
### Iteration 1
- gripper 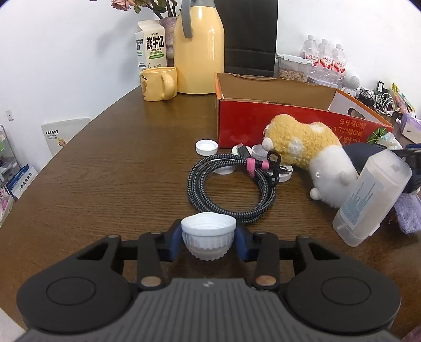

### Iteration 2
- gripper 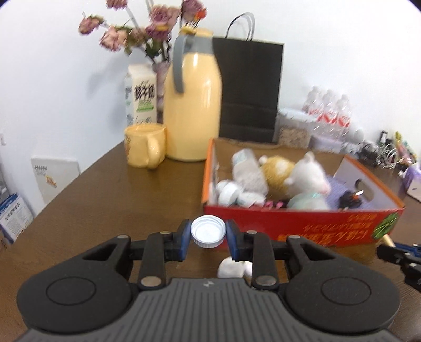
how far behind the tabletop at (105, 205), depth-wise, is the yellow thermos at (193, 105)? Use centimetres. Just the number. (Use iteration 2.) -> 11.5
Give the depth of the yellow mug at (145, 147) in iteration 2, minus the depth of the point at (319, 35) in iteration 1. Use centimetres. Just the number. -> -12.9
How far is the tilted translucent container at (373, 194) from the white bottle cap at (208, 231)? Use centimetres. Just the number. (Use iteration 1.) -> 13.4
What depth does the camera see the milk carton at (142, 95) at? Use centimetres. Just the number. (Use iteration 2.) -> 47.3
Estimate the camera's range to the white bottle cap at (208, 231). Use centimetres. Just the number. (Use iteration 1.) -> 11.9
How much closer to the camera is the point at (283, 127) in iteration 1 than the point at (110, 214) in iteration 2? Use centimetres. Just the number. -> 6.1
